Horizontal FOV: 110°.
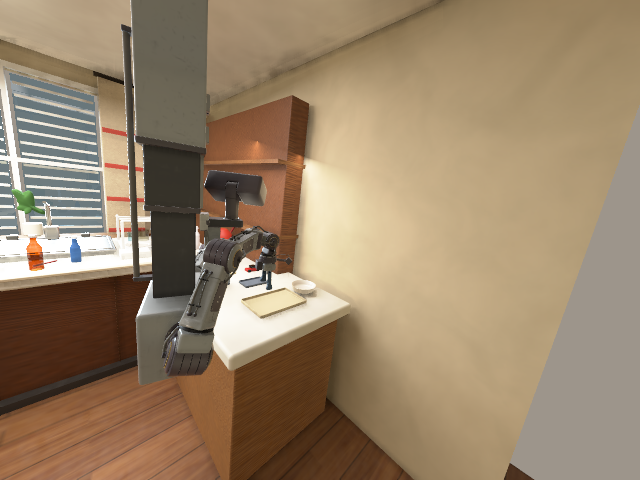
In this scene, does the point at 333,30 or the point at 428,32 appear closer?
the point at 428,32

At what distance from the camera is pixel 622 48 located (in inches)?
30.58

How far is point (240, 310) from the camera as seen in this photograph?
4.328ft

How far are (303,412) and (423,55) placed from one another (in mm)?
2285

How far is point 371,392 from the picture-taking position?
5.186ft

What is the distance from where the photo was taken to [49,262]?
162.9 cm

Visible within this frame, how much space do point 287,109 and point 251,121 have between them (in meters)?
0.535

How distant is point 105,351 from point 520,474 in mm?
3183

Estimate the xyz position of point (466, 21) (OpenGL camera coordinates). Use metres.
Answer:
(0.698, 1.042, -1.075)

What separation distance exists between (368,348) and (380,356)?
0.095m

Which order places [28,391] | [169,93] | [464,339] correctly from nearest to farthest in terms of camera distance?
[169,93], [464,339], [28,391]

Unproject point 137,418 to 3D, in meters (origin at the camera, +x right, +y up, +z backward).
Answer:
(-1.261, -1.233, -1.559)

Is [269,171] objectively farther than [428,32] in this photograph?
Yes

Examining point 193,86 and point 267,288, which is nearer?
point 193,86

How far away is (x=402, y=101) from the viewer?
1308mm

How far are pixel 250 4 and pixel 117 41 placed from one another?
139.1 cm

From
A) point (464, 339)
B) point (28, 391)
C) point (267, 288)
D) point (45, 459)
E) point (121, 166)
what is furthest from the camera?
point (121, 166)

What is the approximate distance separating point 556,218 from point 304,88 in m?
1.844

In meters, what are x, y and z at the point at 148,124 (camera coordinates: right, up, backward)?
(-0.415, 0.279, -0.545)

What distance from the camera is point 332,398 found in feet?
6.067

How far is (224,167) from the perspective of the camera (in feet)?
8.258

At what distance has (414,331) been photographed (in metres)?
1.342

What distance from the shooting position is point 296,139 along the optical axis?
5.828 ft
